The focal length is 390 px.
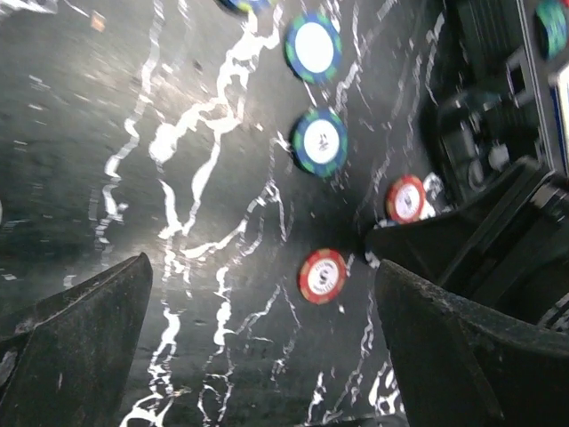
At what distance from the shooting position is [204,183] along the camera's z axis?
0.219m

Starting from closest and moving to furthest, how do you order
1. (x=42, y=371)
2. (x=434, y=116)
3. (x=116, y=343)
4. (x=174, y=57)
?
(x=42, y=371) < (x=116, y=343) < (x=174, y=57) < (x=434, y=116)

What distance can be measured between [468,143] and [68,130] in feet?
0.886

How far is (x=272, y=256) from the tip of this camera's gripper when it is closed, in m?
0.104

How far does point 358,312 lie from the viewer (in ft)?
0.998

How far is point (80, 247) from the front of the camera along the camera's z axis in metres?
0.191

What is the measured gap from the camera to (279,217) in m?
0.250

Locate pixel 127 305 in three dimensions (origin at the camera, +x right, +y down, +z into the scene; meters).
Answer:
(-0.050, 0.029, 0.120)

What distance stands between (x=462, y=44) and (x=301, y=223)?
0.191 m

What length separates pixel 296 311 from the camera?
0.272m

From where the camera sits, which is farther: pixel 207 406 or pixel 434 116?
pixel 434 116

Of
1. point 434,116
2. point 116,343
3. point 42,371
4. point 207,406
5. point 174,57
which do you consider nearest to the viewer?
point 42,371

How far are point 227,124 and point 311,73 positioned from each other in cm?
6.4

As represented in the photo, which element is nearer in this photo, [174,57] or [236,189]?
[174,57]

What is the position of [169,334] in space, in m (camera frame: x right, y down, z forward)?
(-0.069, 0.072, 0.226)

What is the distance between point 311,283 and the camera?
27.1 cm

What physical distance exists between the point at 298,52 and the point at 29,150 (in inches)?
6.10

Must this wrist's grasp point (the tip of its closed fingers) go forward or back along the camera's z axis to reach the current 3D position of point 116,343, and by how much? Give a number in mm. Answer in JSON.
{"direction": "back", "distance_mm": 38}

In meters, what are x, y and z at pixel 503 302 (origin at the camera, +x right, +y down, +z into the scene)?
(0.105, 0.043, 0.188)

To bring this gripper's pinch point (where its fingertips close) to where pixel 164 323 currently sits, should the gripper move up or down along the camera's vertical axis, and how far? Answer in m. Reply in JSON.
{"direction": "down", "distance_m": 0.046}

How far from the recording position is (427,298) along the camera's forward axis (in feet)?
0.332

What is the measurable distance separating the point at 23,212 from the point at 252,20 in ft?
0.512

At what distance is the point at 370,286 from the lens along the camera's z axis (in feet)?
1.004

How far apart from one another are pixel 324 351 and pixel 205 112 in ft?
0.641

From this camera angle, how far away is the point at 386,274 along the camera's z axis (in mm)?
134

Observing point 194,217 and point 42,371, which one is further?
point 194,217

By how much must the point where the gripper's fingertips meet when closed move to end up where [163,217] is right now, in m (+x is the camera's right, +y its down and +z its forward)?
(-0.058, -0.017, 0.061)
